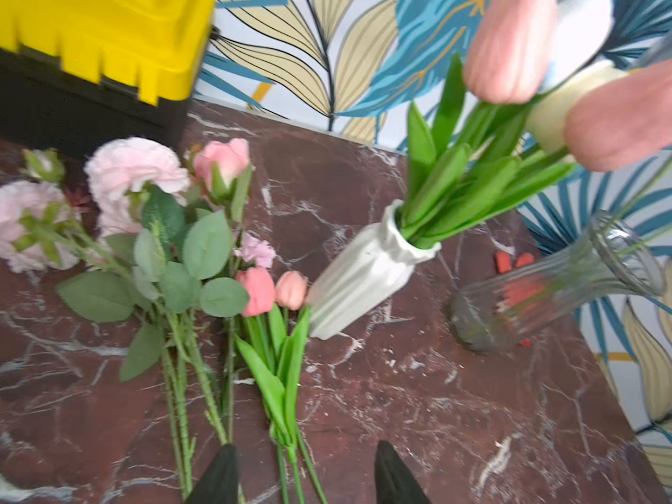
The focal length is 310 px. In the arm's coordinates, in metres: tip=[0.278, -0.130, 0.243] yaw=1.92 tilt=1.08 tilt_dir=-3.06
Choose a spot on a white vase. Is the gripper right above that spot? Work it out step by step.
White vase: pixel (372, 268)
Where the gripper would land: (190, 473)
Error right in the picture ~ 0.101 m
Error up in the picture ~ 0.138 m
Picture right, in the arm's axes = (cos(yaw), sin(yaw)) = (cos(1.92), sin(1.92)) = (-0.342, 0.940)
Picture up, in the arm's axes = (-sin(yaw), cos(yaw)) = (-0.940, -0.342)
Move = error right * picture right + error up * picture up = 0.101 * (-0.342, 0.940) + 0.138 * (-0.940, -0.342) = (-0.164, 0.048) m
Target = tip + move = (0.278, -0.130) + (-0.164, 0.048) = (0.114, -0.082) m
Length of the move = sqrt((-0.164)**2 + 0.048**2) = 0.171 m
Lined up (within 0.02 m)? 0.171 >= 0.02, so no
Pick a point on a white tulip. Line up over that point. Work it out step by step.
White tulip: pixel (545, 124)
Where the gripper would land: (190, 473)
Error right in the picture ~ 0.114 m
Error up in the picture ~ 0.144 m
Picture right, in the arm's axes = (cos(yaw), sin(yaw)) = (cos(1.92), sin(1.92)) = (-0.342, 0.940)
Picture up, in the arm's axes = (-sin(yaw), cos(yaw)) = (-0.940, -0.342)
Move = error right * picture right + error up * picture up = 0.114 * (-0.342, 0.940) + 0.144 * (-0.940, -0.342) = (-0.174, 0.058) m
Target = tip + move = (0.278, -0.130) + (-0.174, 0.058) = (0.104, -0.072) m
Length of the move = sqrt((-0.174)**2 + 0.058**2) = 0.183 m
Already lined up (within 0.02 m)? 0.183 >= 0.02, so no
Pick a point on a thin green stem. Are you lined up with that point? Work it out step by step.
Thin green stem: pixel (304, 449)
Where the gripper would land: (190, 473)
Error right in the picture ~ 0.105 m
Error up in the picture ~ 0.019 m
Picture right, in the arm's axes = (cos(yaw), sin(yaw)) = (cos(1.92), sin(1.92)) = (-0.342, 0.940)
Picture up, in the arm's axes = (-sin(yaw), cos(yaw)) = (-0.940, -0.342)
Move = error right * picture right + error up * picture up = 0.105 * (-0.342, 0.940) + 0.019 * (-0.940, -0.342) = (-0.054, 0.092) m
Target = tip + move = (0.278, -0.130) + (-0.054, 0.092) = (0.224, -0.038) m
Length of the move = sqrt((-0.054)**2 + 0.092**2) = 0.107 m
Lined up (within 0.02 m)? 0.107 >= 0.02, so no
